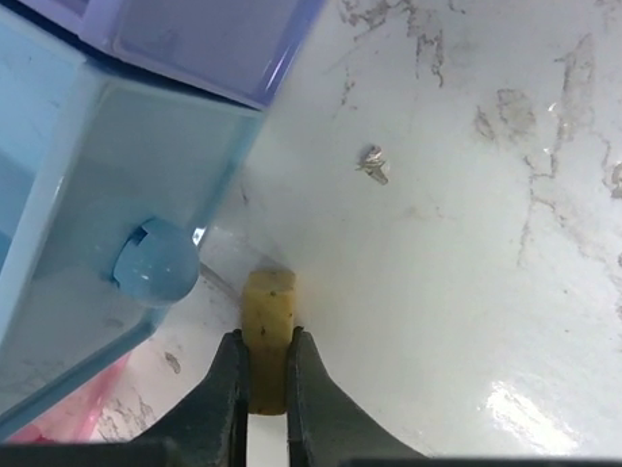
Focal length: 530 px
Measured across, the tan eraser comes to 1.2cm.
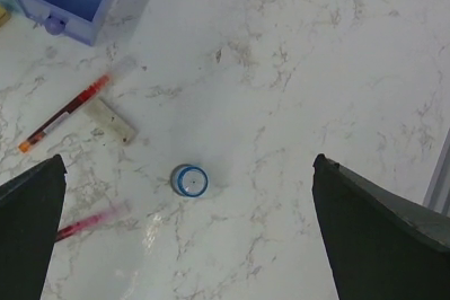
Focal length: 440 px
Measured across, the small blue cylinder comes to 3.5cm.
